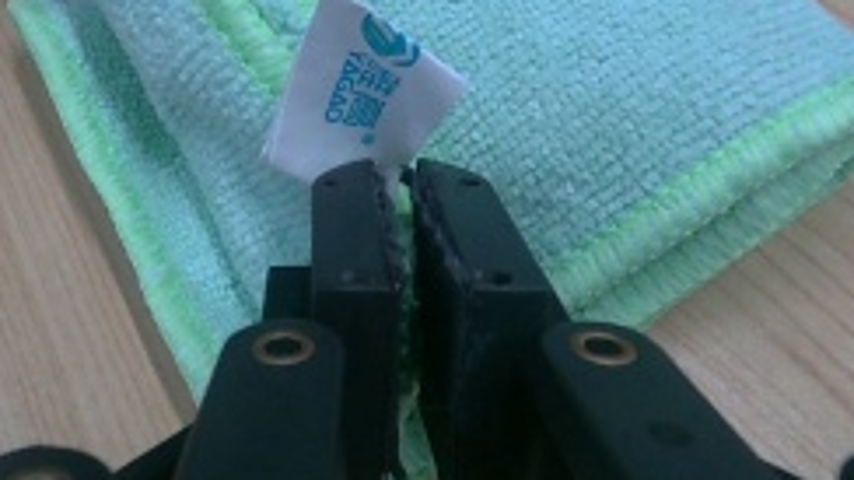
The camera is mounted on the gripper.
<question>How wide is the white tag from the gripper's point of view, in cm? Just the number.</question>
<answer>1.8</answer>
